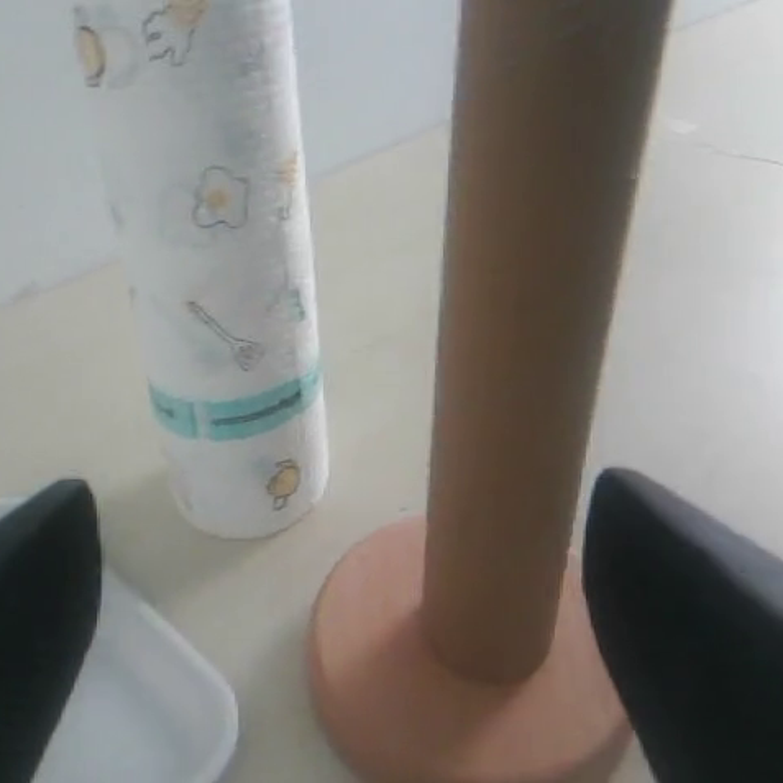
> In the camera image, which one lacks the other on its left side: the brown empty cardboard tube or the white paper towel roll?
the white paper towel roll
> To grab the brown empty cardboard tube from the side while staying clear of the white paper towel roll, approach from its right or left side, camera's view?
right
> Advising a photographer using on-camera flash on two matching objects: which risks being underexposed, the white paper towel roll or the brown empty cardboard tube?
the white paper towel roll
